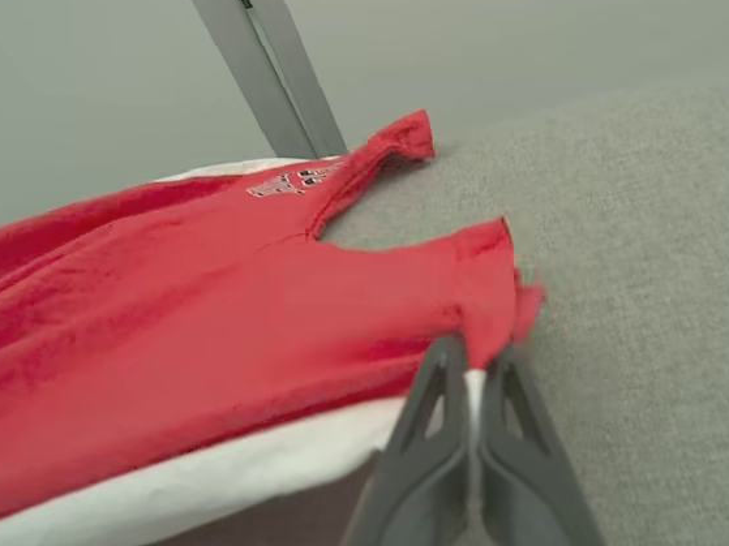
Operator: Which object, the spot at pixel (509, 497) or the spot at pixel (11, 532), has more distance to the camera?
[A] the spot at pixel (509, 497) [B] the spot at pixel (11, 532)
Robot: [B] the spot at pixel (11, 532)
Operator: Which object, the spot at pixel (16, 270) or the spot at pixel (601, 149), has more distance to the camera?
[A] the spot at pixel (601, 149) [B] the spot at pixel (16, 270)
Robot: [B] the spot at pixel (16, 270)
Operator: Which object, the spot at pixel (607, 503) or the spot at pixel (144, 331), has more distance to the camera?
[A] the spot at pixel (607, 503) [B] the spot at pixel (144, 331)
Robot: [B] the spot at pixel (144, 331)
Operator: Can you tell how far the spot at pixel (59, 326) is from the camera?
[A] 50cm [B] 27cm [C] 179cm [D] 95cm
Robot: [B] 27cm
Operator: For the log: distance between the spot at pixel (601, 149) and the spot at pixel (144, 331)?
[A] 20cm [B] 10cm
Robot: [A] 20cm
